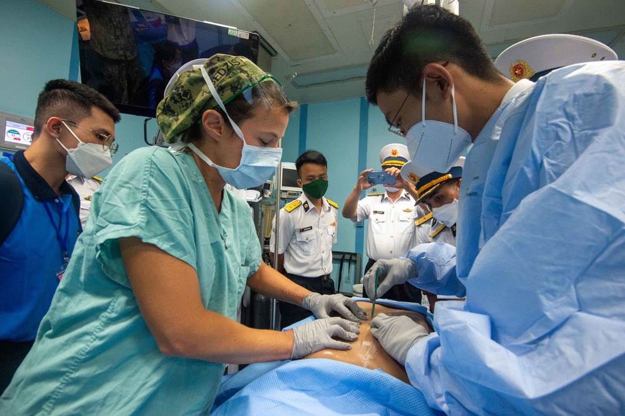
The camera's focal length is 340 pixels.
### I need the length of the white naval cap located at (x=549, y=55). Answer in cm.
Approximately 26.0 cm.

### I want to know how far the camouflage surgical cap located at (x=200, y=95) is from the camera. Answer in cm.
Approximately 70.4 cm.

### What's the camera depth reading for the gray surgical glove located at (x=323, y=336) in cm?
Approximately 73.7 cm.

